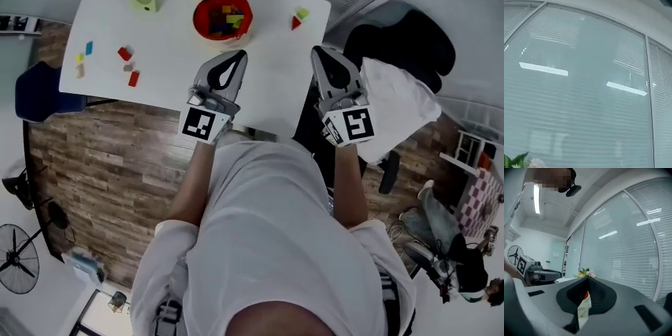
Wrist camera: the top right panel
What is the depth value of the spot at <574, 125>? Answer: Looks like 0.542 metres.
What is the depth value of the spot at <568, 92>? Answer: Looks like 0.631 metres.
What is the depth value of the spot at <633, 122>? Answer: Looks like 0.570 metres.
